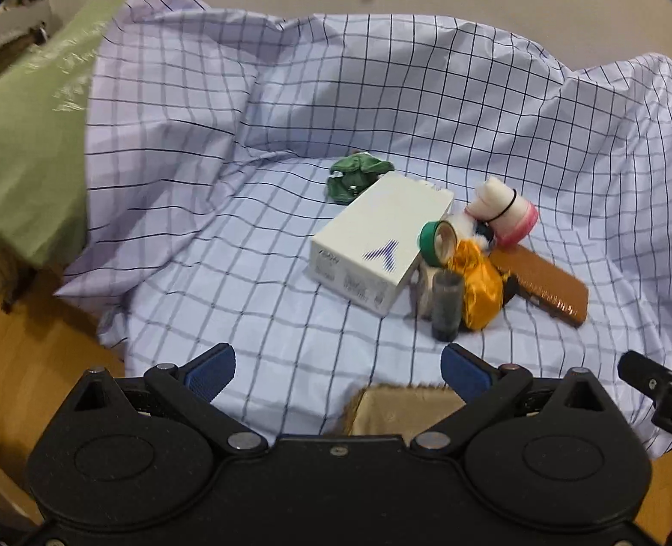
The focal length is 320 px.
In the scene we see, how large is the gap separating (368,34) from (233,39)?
0.736ft

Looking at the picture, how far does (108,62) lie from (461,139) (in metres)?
0.545

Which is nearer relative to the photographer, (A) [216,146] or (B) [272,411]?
(B) [272,411]

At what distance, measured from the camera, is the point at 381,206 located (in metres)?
0.343

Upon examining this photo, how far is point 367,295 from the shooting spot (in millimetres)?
301

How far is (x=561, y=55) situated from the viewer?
0.356 m

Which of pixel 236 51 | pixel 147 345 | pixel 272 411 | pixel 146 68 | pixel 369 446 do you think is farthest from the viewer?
pixel 236 51

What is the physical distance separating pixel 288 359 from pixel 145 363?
146mm

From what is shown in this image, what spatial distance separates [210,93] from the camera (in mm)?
379

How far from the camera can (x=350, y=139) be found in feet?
1.606

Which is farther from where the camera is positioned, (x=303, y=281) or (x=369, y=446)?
(x=303, y=281)

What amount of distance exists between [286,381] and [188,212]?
0.244 m

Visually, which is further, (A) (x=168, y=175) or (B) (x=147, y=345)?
(A) (x=168, y=175)

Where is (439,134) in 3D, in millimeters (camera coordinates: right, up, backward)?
(171, 229, -474)

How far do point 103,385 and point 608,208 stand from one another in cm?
64.8

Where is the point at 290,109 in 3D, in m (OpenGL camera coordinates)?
(-0.070, 0.249, -0.439)

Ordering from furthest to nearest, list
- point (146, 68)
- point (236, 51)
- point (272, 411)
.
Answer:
point (236, 51)
point (146, 68)
point (272, 411)

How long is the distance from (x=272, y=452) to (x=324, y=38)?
1.715 feet

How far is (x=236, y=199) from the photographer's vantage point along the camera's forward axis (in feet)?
1.326

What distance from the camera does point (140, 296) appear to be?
30.6cm

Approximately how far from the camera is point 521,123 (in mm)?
407

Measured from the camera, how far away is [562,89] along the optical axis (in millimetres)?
344

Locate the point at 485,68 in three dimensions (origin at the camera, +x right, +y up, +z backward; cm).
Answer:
(23.4, 32.0, -38.4)
